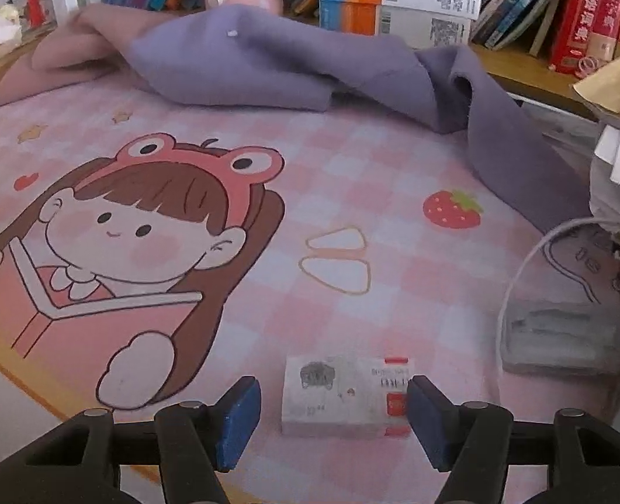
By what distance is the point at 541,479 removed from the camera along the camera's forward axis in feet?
0.45

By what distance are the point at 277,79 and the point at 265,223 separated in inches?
6.05

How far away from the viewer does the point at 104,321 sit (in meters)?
0.21

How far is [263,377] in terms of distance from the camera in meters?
0.18

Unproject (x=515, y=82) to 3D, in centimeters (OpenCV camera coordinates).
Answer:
(17.5, -15.1, 33.0)

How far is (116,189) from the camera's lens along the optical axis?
0.945 ft

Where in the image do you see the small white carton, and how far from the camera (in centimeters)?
[346,401], 16.0 centimeters

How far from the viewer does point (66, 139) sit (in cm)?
35.1

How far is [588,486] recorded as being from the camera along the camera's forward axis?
52 millimetres

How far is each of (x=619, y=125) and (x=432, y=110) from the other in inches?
6.17

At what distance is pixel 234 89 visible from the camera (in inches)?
13.67

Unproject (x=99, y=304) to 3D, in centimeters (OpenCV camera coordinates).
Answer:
(-11.4, 2.7, 21.5)

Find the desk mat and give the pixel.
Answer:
(346, 197)

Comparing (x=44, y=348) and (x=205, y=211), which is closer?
(x=44, y=348)

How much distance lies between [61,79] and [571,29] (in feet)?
1.83

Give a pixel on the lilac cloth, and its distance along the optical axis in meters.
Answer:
(288,62), 0.343 meters

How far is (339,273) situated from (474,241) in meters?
0.08

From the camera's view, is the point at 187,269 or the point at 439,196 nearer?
the point at 187,269

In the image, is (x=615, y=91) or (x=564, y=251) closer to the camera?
(x=615, y=91)

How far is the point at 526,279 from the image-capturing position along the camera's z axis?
0.721ft
